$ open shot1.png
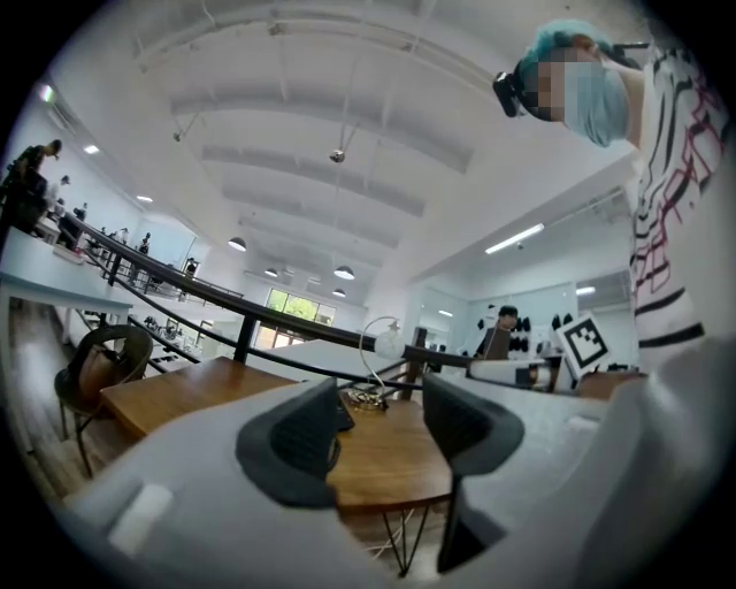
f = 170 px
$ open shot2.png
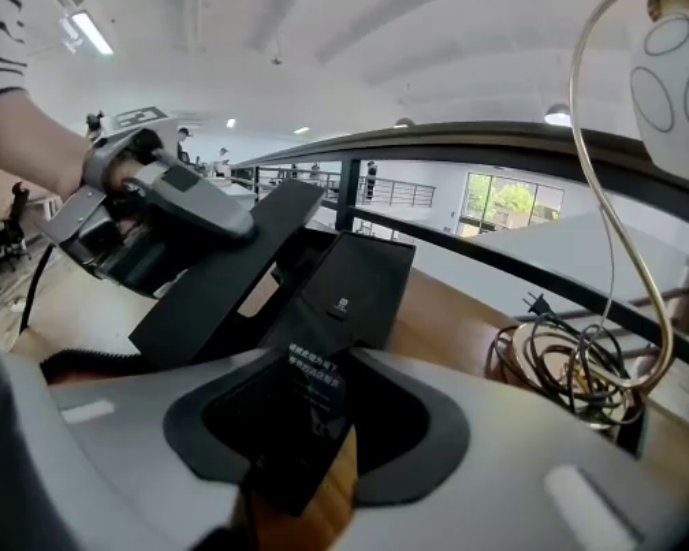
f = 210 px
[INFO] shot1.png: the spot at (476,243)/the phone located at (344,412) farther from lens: the spot at (476,243)
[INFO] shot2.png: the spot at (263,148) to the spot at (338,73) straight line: 255 cm
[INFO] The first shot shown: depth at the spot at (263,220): 470 cm
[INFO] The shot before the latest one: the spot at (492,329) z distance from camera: 127 cm
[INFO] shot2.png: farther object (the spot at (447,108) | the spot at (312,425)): the spot at (447,108)
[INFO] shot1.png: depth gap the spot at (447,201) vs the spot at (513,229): 128 cm
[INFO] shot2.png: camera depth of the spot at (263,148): 428 cm
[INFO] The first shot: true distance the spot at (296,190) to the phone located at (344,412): 469 cm
